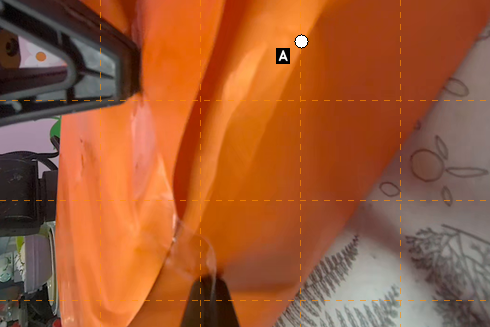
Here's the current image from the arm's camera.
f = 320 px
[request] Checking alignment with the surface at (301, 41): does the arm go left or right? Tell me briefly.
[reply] Hmm, right.
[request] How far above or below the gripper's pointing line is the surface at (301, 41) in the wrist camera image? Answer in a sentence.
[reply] It's 75 mm up.
